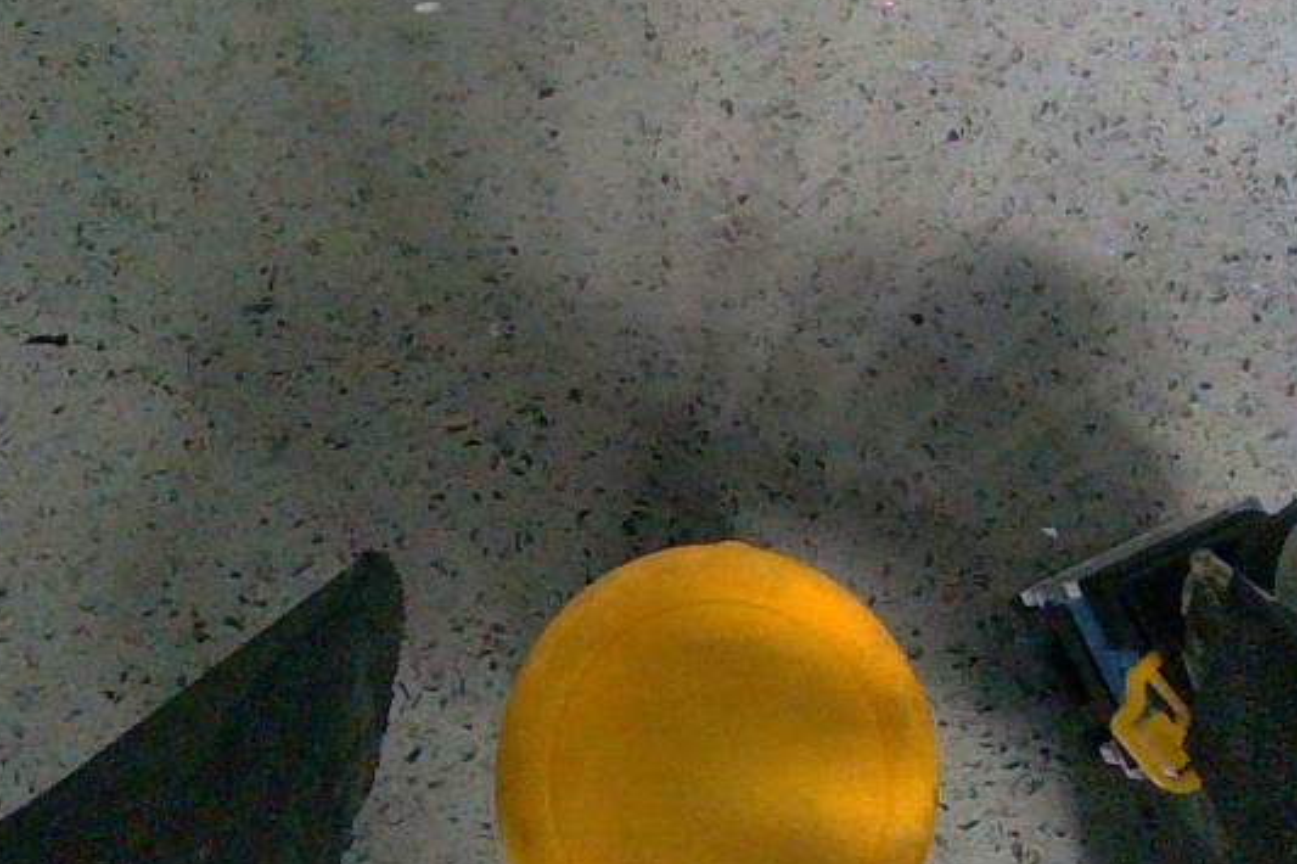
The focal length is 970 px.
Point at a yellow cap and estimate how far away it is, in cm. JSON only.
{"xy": [719, 755], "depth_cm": 7.7}
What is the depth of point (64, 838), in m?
0.062
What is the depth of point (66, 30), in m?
0.192
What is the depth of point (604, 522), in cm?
16.1
